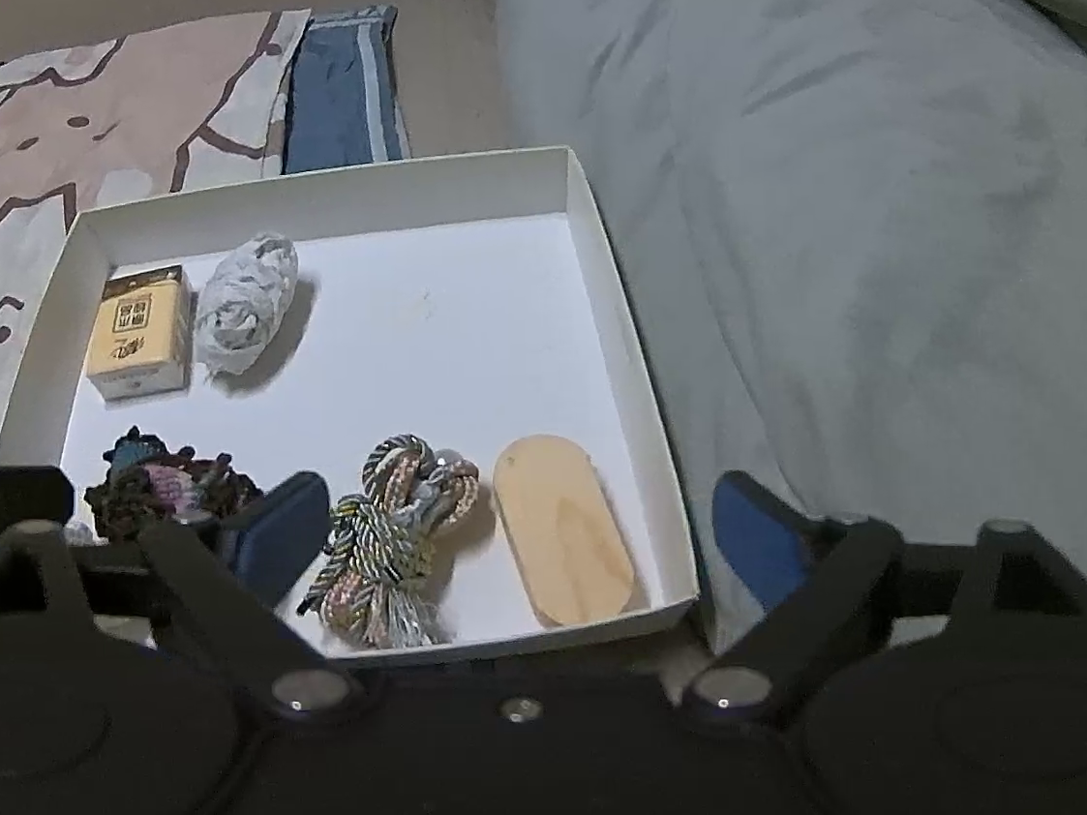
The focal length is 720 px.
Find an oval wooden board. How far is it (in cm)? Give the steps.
Pixel: (568, 547)
Opposite edges: (512, 548), (611, 512)
Span in the image = √((611 - 512)² + (548 - 512)²) = 105 px
True span ≈ 4.5 cm
Depth = focal length × true span / span in the image = 720 × 4.5 / 105 = 30.9 cm
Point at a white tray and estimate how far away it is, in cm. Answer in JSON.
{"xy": [461, 311], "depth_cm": 40.4}
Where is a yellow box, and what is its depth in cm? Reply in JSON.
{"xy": [137, 350], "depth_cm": 35.4}
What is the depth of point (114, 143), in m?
0.532
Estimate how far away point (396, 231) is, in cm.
44.5
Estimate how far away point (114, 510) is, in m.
0.256
